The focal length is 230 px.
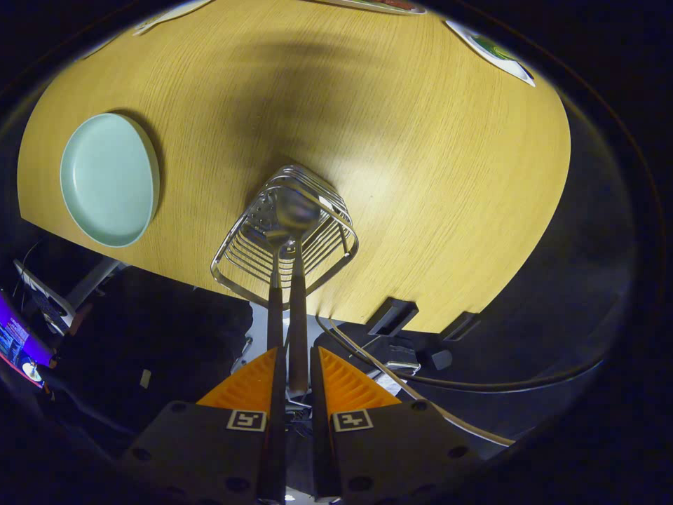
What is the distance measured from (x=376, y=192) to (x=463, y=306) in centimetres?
27.5

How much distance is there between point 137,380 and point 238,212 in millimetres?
350

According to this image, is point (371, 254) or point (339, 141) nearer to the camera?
point (339, 141)

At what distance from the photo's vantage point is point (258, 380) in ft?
0.300

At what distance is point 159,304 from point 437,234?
534mm

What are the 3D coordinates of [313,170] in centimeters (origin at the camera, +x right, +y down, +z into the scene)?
(-2.0, -9.0, 20.8)

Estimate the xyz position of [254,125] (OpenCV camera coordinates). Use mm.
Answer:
(-71, -138, 175)

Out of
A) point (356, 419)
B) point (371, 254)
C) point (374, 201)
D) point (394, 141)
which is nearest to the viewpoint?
point (356, 419)

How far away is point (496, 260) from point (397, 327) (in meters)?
0.194

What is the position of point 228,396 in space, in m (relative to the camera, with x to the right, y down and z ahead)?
(-0.045, 0.073, 0.073)

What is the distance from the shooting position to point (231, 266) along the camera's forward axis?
27.8 centimetres

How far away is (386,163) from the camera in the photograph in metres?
0.204

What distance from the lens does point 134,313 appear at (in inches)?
12.22

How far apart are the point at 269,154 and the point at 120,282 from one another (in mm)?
511

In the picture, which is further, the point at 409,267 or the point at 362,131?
the point at 409,267

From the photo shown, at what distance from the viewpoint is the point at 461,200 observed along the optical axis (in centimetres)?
22.7

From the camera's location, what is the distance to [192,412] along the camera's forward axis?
0.051 metres

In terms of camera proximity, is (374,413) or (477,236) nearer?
(374,413)

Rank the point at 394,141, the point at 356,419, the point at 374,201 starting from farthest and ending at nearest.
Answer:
the point at 374,201 → the point at 394,141 → the point at 356,419

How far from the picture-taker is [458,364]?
1.542 ft

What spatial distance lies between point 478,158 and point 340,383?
0.264 metres

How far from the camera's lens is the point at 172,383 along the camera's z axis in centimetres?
24.6

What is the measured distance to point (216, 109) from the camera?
15.8 centimetres
